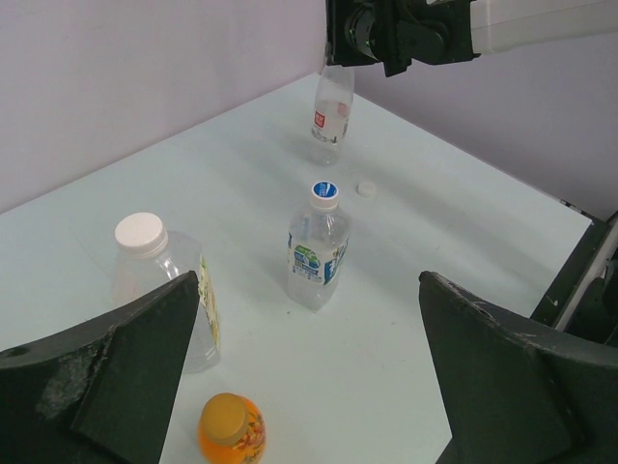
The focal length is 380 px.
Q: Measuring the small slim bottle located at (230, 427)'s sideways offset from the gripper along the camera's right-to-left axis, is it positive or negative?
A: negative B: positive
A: B
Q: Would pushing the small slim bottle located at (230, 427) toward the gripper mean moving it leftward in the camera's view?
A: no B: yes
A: A
